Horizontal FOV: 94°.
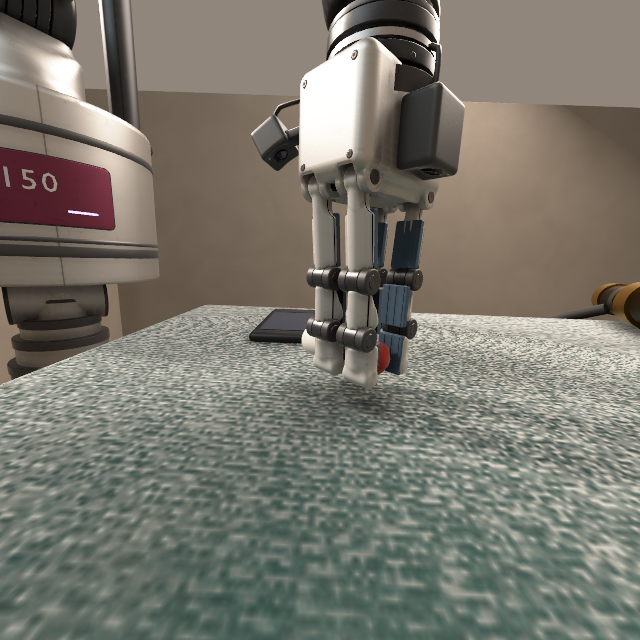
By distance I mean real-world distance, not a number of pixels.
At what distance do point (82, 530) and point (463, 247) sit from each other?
2.487m

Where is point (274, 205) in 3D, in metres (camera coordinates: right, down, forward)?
(-0.334, -0.841, 2.178)

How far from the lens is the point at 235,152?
2.109m

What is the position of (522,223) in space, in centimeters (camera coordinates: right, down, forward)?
(148.7, -70.9, 217.7)

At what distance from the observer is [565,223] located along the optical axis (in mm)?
2172

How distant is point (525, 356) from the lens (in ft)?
1.084

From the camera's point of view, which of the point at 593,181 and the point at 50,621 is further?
the point at 593,181

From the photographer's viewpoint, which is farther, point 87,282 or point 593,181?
point 593,181

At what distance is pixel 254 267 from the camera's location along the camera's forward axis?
227.2cm

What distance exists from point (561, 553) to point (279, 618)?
0.325ft

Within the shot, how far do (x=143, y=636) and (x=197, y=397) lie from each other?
13.9cm

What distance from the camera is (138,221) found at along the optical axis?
1.701 ft

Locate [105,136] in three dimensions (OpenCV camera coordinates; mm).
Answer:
(-324, -277, 447)

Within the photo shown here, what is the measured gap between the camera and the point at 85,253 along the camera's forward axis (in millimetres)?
443

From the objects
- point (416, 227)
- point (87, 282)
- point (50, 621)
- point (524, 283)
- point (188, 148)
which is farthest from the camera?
point (524, 283)

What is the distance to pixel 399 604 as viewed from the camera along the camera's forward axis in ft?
0.286

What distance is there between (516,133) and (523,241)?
0.741 meters

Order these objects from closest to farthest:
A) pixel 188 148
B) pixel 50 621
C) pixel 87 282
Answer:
pixel 50 621 < pixel 87 282 < pixel 188 148

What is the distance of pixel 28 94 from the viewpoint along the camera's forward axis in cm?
37.6

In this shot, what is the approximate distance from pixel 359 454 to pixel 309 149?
0.548ft

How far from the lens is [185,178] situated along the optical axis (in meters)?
2.149

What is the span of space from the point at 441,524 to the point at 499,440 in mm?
80

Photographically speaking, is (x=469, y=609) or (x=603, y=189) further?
(x=603, y=189)
